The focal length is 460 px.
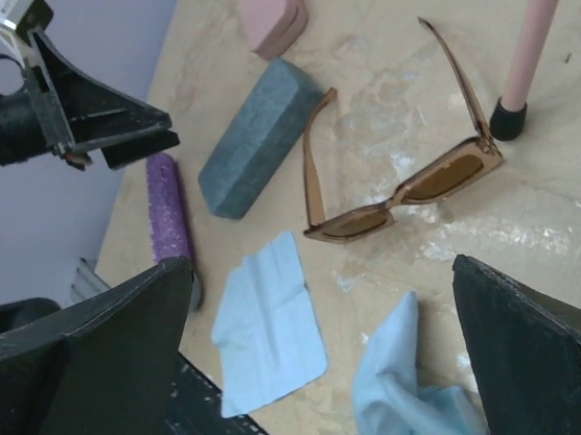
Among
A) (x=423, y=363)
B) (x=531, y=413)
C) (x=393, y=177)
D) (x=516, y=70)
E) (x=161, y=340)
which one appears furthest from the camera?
(x=393, y=177)

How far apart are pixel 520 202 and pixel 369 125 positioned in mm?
146

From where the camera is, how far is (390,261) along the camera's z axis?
12.71 inches

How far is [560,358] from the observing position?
7.7 centimetres

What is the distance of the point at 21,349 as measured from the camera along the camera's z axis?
3.02 inches

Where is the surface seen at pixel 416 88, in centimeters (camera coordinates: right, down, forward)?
(9.6, -9.9, 33.8)

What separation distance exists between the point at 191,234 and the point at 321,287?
234 millimetres

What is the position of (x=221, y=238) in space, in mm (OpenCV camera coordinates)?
(-74, 23, 501)

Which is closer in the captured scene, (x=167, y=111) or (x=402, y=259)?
(x=402, y=259)

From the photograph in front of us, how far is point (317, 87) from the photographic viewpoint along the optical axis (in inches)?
16.25

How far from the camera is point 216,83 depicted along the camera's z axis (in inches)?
23.31

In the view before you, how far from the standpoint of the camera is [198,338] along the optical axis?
1.624 feet

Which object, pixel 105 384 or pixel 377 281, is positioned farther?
pixel 377 281

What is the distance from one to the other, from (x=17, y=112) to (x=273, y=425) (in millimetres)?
339

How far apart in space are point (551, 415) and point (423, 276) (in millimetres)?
222

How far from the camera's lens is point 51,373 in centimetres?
7.7

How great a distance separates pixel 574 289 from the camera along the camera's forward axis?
0.744 feet

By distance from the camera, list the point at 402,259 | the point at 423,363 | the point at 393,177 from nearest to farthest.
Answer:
the point at 423,363 < the point at 402,259 < the point at 393,177

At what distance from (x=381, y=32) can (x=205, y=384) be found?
0.371 meters

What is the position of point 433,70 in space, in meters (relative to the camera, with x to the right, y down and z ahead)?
(0.107, -0.110, 0.329)

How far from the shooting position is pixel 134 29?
80.5cm

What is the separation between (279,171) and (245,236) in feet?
0.252

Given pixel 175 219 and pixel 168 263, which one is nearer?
pixel 168 263
